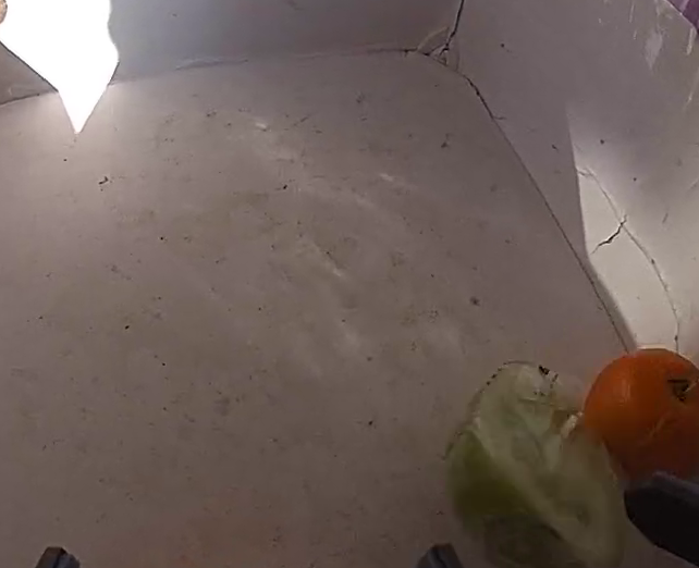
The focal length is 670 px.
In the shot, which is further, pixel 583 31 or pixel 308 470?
pixel 583 31

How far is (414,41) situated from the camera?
30.3 cm

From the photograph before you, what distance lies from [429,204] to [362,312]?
59 mm

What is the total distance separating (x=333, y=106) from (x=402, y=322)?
0.11 meters

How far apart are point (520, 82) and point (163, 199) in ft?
0.51

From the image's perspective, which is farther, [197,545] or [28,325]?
[28,325]

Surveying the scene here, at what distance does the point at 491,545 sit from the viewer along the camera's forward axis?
0.566ft

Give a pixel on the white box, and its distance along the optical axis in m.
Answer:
(211, 333), 0.206 m

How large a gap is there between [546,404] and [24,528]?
0.485 ft

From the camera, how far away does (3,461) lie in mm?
169

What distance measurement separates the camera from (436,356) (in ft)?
0.71

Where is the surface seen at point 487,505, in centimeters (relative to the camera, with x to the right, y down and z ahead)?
(3.7, 5.7, 16.7)

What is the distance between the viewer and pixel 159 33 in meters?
0.26

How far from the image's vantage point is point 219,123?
0.854 feet

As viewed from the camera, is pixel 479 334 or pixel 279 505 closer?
pixel 279 505

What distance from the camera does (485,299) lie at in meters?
0.23

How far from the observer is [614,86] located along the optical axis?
22.4 centimetres

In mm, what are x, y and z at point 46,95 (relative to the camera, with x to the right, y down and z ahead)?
(-123, -83, 254)
